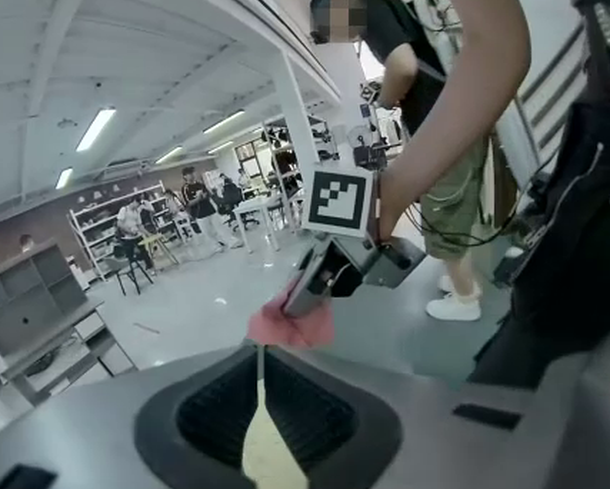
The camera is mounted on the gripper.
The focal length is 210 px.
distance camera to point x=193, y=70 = 2.19 meters
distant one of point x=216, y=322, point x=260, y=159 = point x=260, y=159
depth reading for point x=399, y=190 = 0.24 meters
